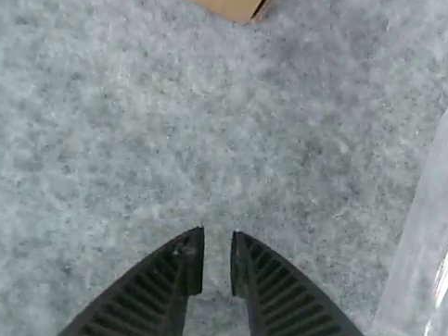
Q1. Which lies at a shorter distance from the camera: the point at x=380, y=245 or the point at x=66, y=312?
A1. the point at x=66, y=312

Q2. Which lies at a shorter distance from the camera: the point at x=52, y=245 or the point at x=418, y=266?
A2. the point at x=52, y=245

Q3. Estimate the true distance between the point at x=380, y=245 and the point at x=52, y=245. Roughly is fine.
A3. 11 cm

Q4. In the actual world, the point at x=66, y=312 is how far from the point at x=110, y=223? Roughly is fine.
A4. 3 cm

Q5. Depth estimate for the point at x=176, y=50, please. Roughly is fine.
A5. 15 cm

